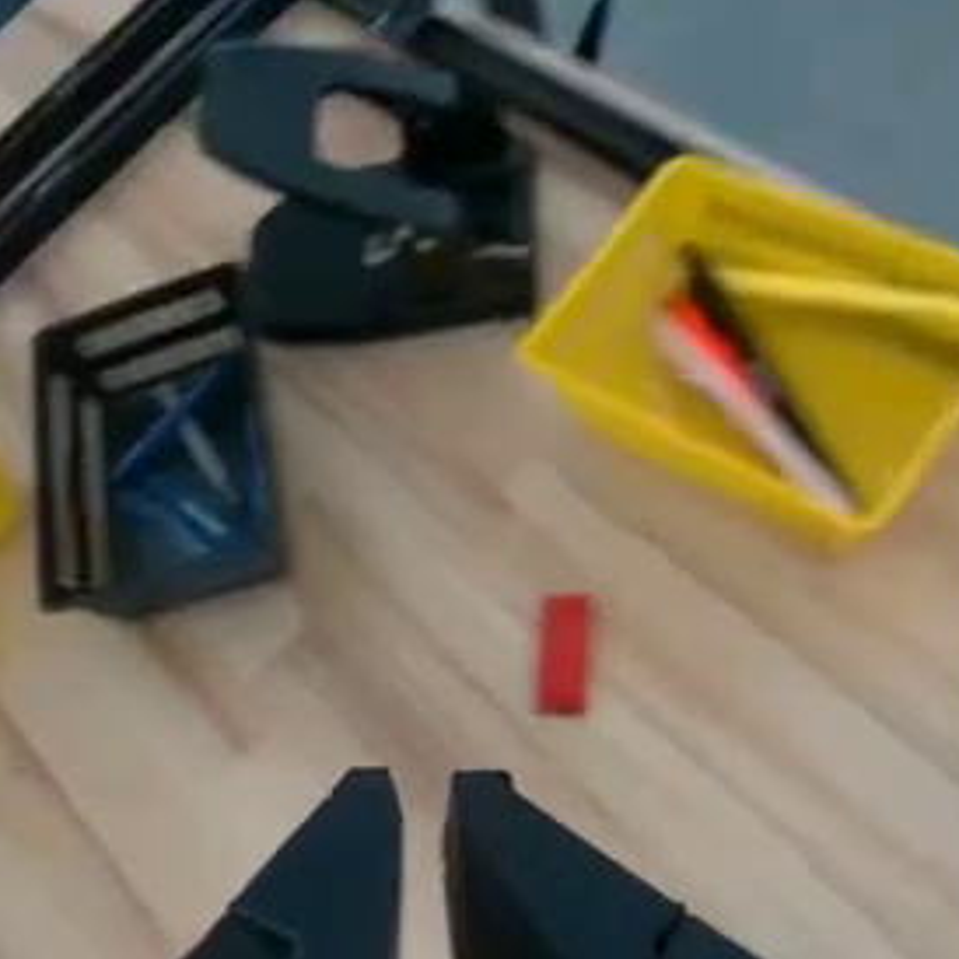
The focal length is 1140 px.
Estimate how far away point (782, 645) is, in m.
0.431
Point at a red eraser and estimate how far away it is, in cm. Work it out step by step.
Position in the image: (561, 680)
Edges: (565, 596), (565, 712)
Size in the image = 712 - 596 = 116 px
Real size ≈ 4.8 cm
Depth = focal length × real size / size in the image = 1140 × 4.8 / 116 = 47.2 cm
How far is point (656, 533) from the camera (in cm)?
46.6
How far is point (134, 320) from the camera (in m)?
0.553
